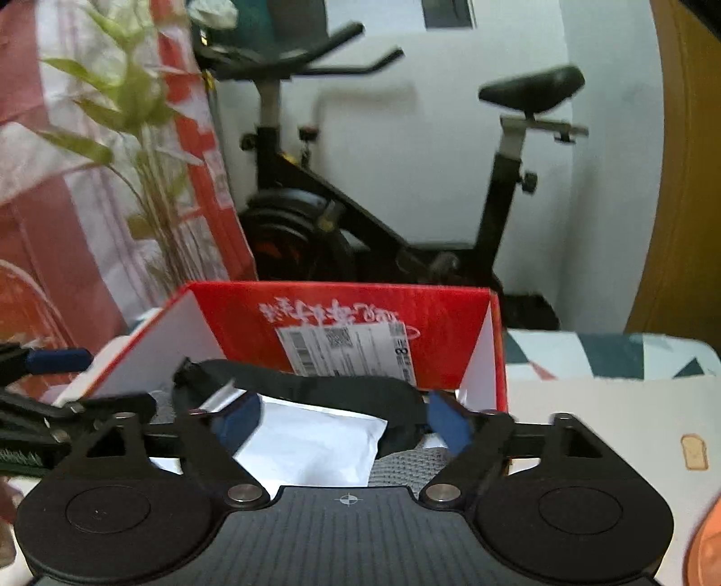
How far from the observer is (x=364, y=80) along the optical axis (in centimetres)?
84.1

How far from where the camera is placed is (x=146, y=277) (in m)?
0.58

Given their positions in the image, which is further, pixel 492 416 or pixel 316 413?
pixel 316 413

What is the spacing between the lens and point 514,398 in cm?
30.9

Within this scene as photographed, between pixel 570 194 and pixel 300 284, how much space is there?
0.98 m

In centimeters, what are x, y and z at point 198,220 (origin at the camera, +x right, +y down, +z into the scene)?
(-33.0, -21.2, 68.2)

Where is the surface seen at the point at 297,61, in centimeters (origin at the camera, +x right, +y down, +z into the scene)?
(-8.1, -42.5, 44.4)

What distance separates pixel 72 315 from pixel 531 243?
48.57 inches

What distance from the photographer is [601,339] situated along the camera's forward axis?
1.139 ft

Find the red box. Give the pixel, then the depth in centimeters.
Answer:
[360, 315], 29.2 centimeters

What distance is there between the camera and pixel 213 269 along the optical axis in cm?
74.1

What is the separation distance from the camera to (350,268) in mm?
914

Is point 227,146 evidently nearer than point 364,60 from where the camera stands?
No

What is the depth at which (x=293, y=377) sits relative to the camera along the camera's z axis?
30.8 centimetres

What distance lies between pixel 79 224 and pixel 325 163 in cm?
81.2

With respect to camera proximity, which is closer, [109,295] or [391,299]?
[391,299]

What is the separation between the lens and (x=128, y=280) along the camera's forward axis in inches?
21.21

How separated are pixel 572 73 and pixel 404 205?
69.8cm
